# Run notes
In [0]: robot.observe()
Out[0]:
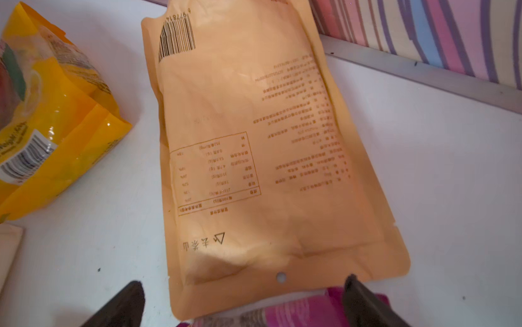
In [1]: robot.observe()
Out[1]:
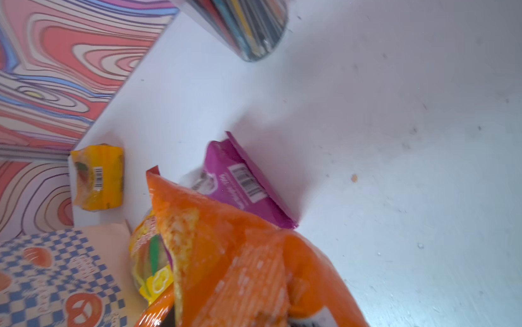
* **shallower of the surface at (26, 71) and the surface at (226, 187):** The surface at (226, 187).
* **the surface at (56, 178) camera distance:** 26 inches.
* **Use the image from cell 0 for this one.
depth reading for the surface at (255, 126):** 7 inches.
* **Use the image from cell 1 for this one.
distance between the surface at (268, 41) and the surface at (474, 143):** 9 inches.
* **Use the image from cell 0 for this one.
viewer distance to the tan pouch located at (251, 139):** 7 inches.
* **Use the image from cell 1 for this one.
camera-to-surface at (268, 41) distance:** 11 inches.
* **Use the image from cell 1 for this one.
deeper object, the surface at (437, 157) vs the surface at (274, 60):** The surface at (274, 60).
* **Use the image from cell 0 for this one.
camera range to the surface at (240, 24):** 7 inches.
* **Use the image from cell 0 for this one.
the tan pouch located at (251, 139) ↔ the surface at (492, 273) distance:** 7 inches.
